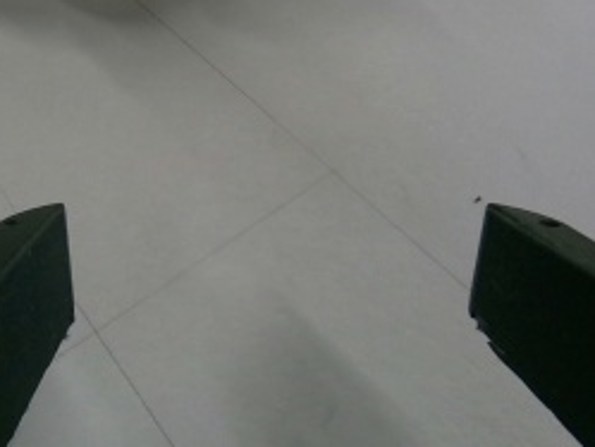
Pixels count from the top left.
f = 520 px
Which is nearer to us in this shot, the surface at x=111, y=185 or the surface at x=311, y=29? Of the surface at x=111, y=185 and the surface at x=311, y=29, the camera is closer to the surface at x=111, y=185.
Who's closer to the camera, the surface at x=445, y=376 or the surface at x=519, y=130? Between the surface at x=445, y=376 and the surface at x=519, y=130, the lens is nearest to the surface at x=445, y=376.
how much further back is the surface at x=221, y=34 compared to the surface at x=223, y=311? Subtracting the depth of the surface at x=223, y=311 from that of the surface at x=221, y=34 gives 6.4 cm.
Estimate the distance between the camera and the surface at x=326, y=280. The estimated depth of the surface at x=326, y=280 from the camera is 15.9 cm.
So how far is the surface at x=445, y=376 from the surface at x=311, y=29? Between the surface at x=445, y=376 and the surface at x=311, y=29, the distance is 14.7 cm.
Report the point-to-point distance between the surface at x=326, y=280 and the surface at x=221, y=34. The 3D distance between the surface at x=326, y=280 and the surface at x=221, y=34 comes to 11.8 cm.
